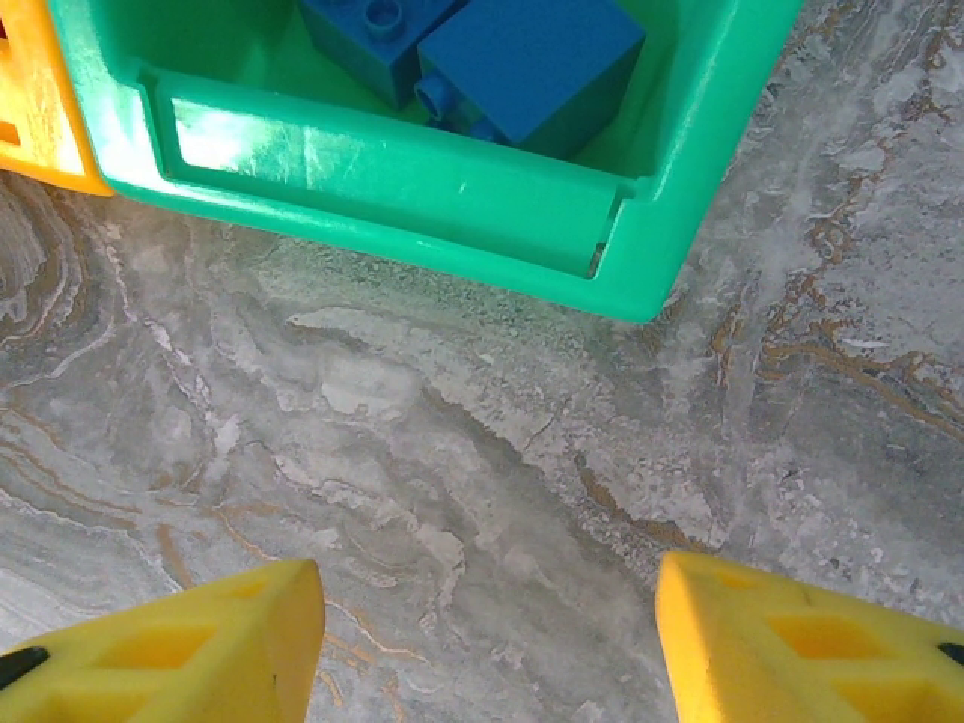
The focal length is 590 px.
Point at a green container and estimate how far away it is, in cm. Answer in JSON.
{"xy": [219, 116], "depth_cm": 11.2}
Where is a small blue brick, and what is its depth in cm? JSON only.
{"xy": [527, 74], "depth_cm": 12.3}
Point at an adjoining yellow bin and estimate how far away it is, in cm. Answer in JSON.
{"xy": [45, 143], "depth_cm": 12.1}
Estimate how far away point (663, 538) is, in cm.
14.0
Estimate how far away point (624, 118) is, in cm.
15.4
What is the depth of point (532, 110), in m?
0.12
